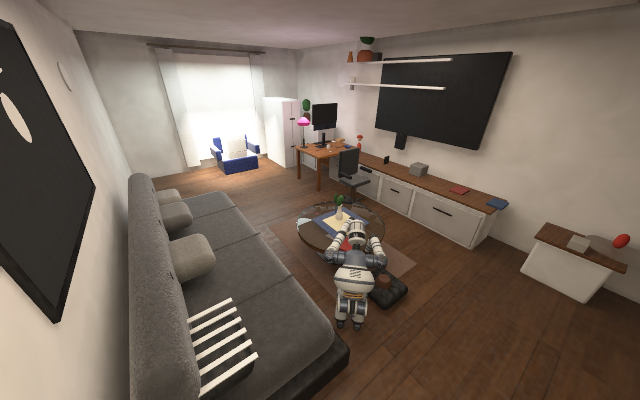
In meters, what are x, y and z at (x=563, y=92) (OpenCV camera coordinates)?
(2.644, -1.167, 2.457)

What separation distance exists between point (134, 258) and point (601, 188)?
4397 millimetres

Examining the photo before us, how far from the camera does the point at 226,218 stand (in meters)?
2.829

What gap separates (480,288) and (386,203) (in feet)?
6.164

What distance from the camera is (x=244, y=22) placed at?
297.8 cm

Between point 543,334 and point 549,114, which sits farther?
point 549,114

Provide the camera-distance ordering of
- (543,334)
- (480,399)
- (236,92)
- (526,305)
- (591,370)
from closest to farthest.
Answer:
(480,399), (591,370), (543,334), (526,305), (236,92)

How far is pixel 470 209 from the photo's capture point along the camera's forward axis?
2982 mm

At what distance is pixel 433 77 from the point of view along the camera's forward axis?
3.305 m

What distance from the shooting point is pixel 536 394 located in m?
1.723

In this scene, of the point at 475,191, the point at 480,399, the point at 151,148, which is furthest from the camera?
the point at 151,148

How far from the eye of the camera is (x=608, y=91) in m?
2.222

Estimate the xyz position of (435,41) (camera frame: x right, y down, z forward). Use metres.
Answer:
(1.687, -2.315, 3.306)

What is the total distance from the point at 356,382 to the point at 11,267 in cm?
205.8

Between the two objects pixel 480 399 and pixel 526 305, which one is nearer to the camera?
pixel 480 399

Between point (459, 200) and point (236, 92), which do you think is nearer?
point (459, 200)

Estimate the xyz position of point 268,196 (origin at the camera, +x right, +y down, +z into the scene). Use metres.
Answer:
(-1.015, -0.069, 4.459)

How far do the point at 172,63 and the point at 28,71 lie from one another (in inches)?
147.37

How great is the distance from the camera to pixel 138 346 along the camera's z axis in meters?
1.035

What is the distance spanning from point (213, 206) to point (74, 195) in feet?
5.249

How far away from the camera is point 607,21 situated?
6.952 feet

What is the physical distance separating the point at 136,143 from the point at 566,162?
7.044 meters

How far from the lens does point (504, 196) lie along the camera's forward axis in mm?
3153
